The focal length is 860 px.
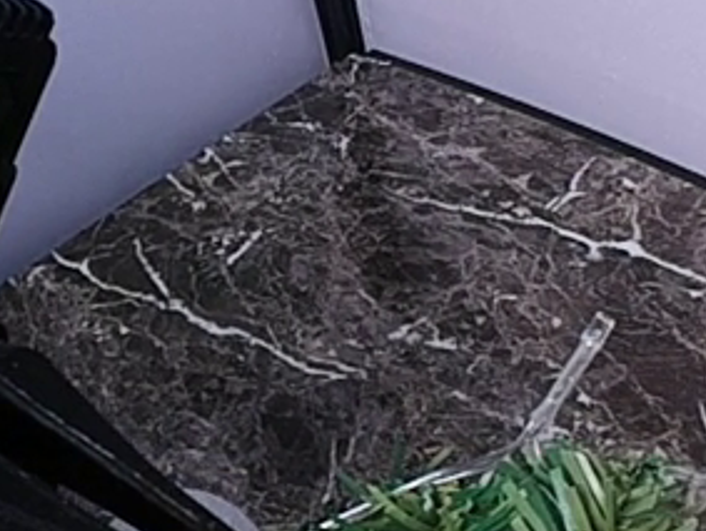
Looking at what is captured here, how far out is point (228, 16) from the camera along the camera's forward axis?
751 mm

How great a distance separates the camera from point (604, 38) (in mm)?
629

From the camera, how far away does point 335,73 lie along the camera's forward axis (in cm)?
78.4

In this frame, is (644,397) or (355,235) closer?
(644,397)

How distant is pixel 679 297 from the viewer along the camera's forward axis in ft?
1.71

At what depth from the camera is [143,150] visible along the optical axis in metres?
0.74

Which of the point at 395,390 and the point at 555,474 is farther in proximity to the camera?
the point at 395,390

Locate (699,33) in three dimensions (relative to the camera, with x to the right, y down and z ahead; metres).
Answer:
(0.250, -0.158, 0.561)

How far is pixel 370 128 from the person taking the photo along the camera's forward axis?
0.71 metres

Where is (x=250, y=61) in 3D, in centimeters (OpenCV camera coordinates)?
(-9.4, -19.4, 79.2)

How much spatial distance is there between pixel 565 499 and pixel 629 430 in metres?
0.34

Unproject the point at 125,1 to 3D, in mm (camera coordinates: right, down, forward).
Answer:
(-182, -220, 666)

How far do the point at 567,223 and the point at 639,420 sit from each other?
0.17 m

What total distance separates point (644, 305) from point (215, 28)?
1.469 feet

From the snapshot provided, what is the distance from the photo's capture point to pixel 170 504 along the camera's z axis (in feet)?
0.51

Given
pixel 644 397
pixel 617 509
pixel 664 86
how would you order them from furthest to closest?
pixel 664 86, pixel 644 397, pixel 617 509

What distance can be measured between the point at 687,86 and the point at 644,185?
3.19 inches

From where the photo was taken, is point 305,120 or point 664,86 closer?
point 664,86

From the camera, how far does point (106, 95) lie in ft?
2.26

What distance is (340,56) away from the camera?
848 millimetres

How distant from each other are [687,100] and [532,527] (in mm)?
536

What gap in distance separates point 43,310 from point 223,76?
0.961ft

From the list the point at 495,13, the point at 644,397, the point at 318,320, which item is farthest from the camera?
the point at 495,13
